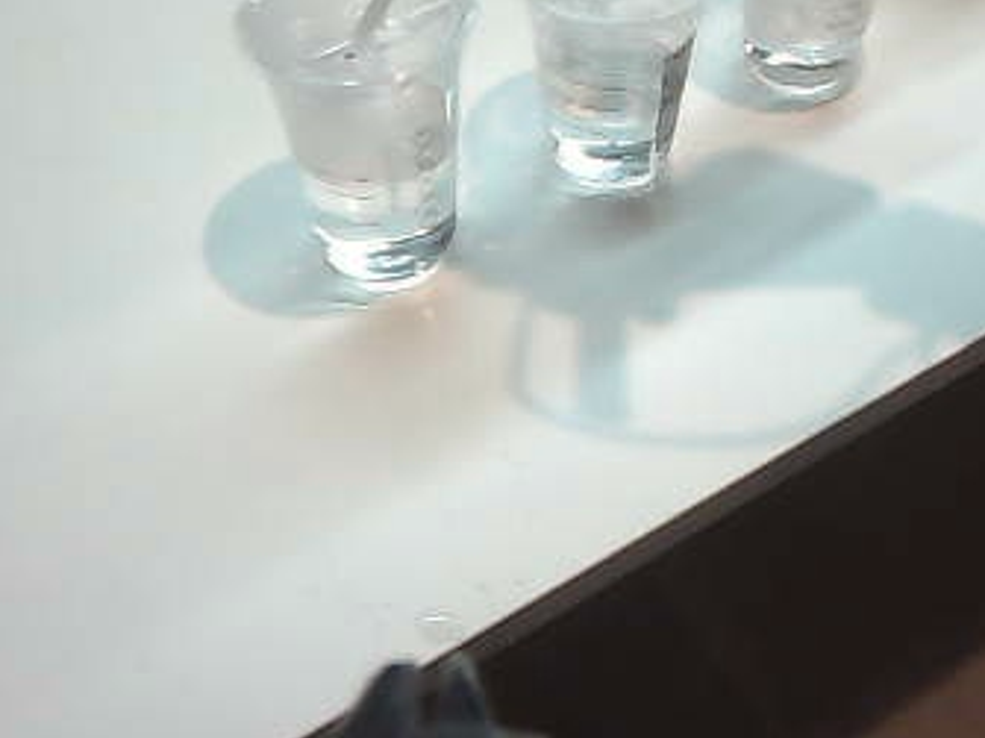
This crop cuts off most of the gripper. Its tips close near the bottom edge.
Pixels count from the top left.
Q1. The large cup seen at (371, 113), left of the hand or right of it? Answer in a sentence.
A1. From the hand's current position, the large cup seen at (371, 113) is to the left.

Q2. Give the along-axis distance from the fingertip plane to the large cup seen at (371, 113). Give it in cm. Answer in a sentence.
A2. The approach-axis offset between the TCP and the large cup seen at (371, 113) is 41.1 centimeters.

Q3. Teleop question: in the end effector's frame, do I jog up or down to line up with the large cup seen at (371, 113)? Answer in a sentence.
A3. In the gripper's frame, the vertical direction toward the large cup seen at (371, 113) is down.

